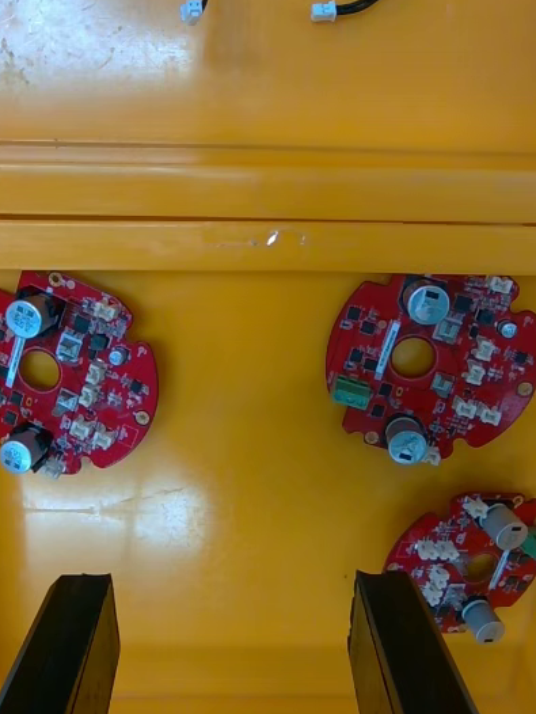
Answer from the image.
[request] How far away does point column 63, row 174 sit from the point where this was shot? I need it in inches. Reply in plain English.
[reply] The range from the camera to point column 63, row 174 is 5.9 inches.
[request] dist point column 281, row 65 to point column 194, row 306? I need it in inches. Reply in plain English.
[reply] The real-world distance between point column 281, row 65 and point column 194, row 306 is approximately 4.0 inches.
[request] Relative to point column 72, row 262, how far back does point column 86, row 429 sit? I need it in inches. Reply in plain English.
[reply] Depth-wise, point column 86, row 429 exceeds point column 72, row 262 by 2.9 inches.
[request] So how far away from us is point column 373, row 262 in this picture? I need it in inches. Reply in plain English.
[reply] From the lens, point column 373, row 262 is about 6.4 inches away.
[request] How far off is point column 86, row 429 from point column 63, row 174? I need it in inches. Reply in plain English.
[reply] The straight-line distance between point column 63, row 174 and point column 86, row 429 is 4.8 inches.
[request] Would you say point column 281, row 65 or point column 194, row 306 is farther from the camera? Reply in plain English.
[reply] Comparing point column 281, row 65 with point column 194, row 306, the object at greater depth is point column 194, row 306.
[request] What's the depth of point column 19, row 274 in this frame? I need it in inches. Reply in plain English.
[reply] Point column 19, row 274 appears at a camera distance of 8.7 inches.
